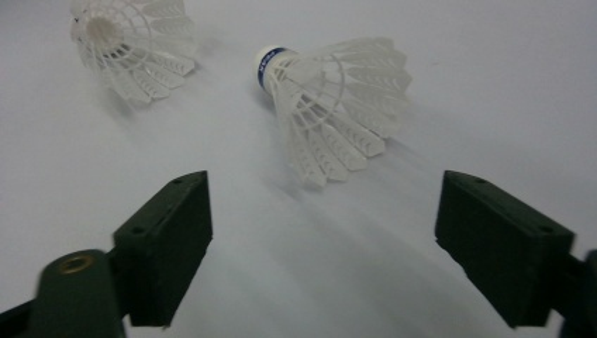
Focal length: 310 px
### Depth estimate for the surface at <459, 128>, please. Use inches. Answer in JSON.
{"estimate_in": 6.2}

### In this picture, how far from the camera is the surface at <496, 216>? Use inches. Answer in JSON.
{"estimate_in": 2.8}

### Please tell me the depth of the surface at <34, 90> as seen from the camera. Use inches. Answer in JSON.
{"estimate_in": 7.3}

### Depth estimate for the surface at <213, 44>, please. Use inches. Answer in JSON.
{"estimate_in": 8.0}

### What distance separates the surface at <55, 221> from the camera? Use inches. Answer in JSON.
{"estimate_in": 5.5}

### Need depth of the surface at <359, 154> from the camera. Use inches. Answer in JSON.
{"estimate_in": 6.0}

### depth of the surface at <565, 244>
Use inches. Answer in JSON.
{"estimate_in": 2.4}

